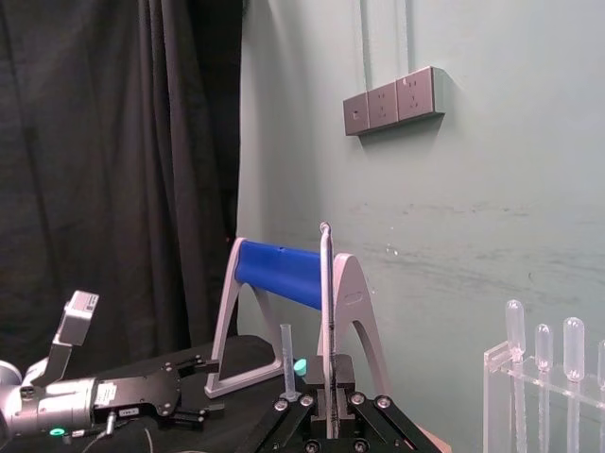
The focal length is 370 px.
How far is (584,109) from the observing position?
21.43 inches

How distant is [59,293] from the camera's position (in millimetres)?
1140

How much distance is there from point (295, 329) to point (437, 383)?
0.582 m

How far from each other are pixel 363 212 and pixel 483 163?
0.338m

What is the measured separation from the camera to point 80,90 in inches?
44.09

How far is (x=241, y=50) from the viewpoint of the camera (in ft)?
4.423

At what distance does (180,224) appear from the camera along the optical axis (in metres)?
1.002

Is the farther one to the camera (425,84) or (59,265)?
(59,265)

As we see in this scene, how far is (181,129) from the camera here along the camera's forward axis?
3.217ft

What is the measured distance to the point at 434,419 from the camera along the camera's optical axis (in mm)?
831

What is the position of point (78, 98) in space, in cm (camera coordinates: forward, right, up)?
(112.0, -69.0, 40.8)

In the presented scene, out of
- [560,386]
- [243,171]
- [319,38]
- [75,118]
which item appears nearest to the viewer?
[560,386]

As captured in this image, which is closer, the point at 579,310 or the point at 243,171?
the point at 579,310

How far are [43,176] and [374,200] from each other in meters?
0.976

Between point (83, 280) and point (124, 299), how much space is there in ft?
0.440

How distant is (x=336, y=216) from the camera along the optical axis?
1.049m

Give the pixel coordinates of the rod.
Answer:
(328,284)

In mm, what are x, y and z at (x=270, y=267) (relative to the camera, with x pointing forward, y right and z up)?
(568, -54, -53)
